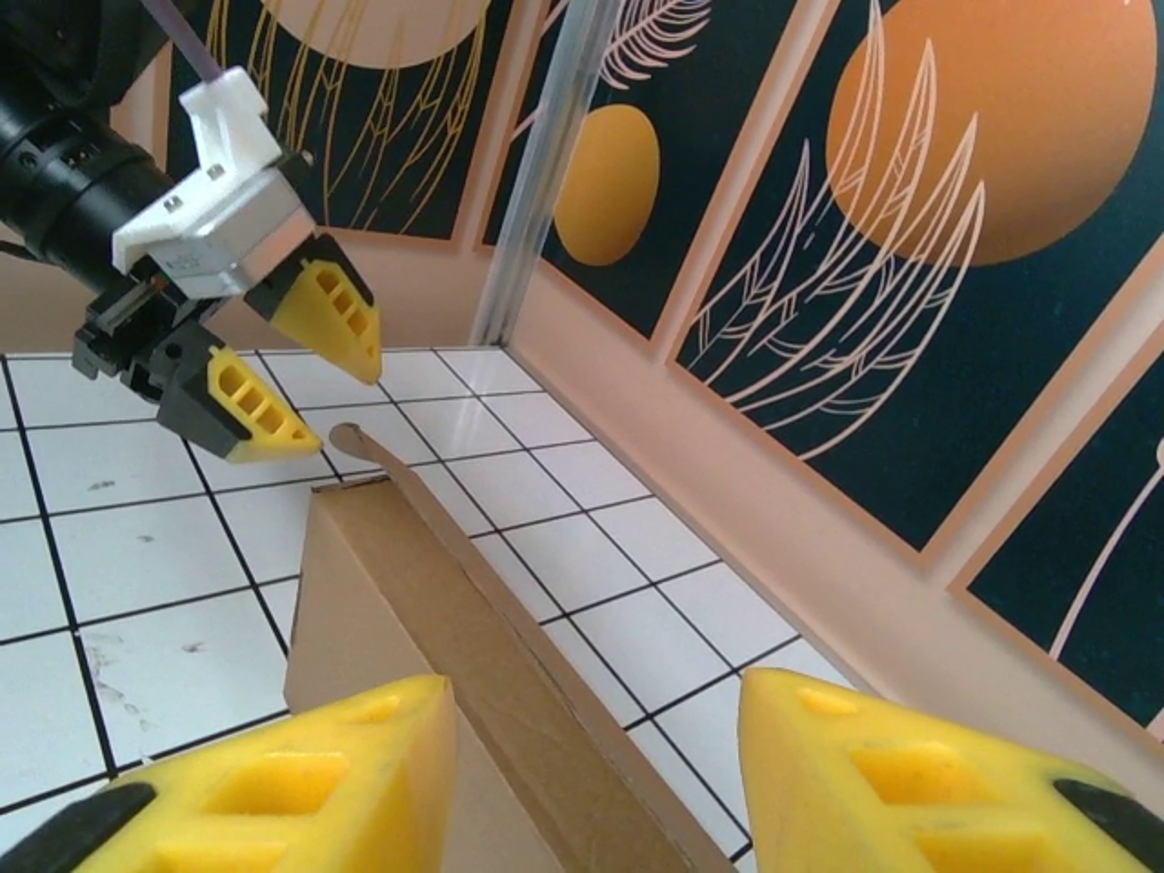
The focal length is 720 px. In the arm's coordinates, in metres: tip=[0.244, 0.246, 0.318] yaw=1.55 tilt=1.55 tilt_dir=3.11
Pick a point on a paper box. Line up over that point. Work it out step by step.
Paper box: pixel (364, 582)
Going straight down, the gripper lands: below the image
Error right in the image: about -0.049 m
Error up in the image: about 0.177 m
Image right, in the arm's axes = (cos(yaw), sin(yaw)) = (cos(1.55), sin(1.55)) = (0.021, 1.000)
Image up, in the arm's axes = (-sin(yaw), cos(yaw)) = (-1.000, 0.021)
Move = error right * image right + error up * image up = -0.049 * (0.021, 1.000) + 0.177 * (-1.000, 0.021) = (-0.178, -0.045) m
Goal = tip + move = (0.244, 0.246) + (-0.178, -0.045) = (0.066, 0.201) m
Distance to move = sqrt((-0.178)^2 + (-0.045)^2) = 0.184 m
Lined up before moving (within 0.02 m)? 0.184 >= 0.02, so no
